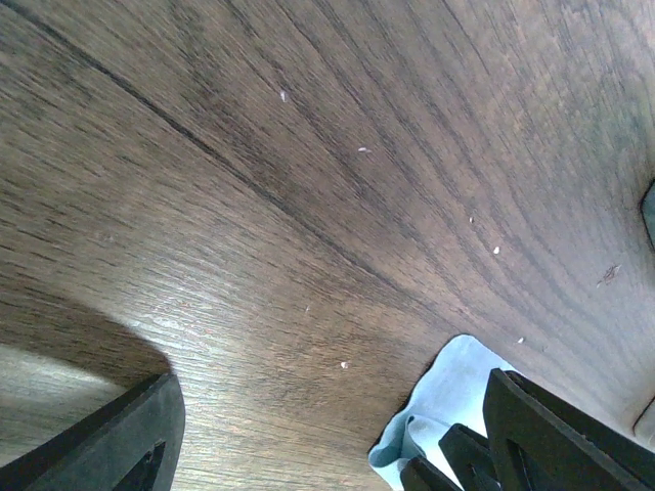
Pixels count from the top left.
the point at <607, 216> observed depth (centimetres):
19.2
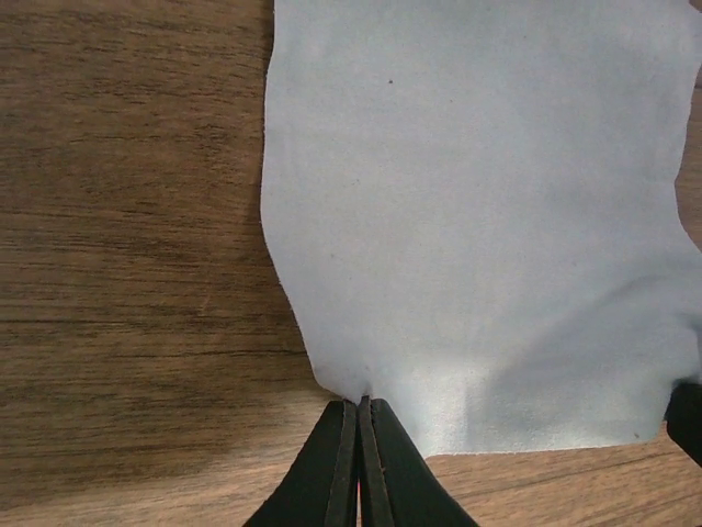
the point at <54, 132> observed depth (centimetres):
8.4
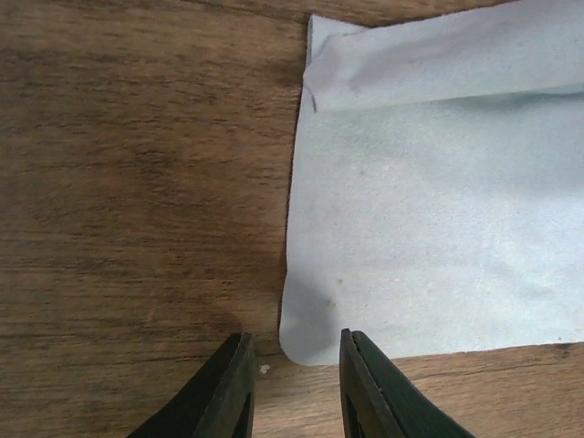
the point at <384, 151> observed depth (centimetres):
9.6
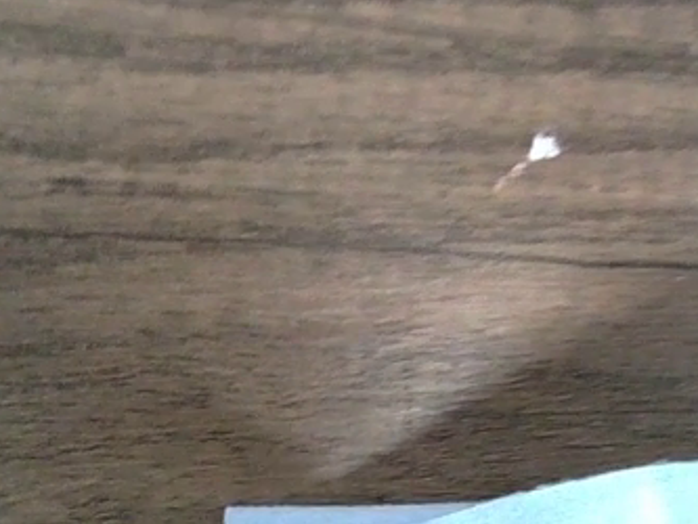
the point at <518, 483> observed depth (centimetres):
11.3
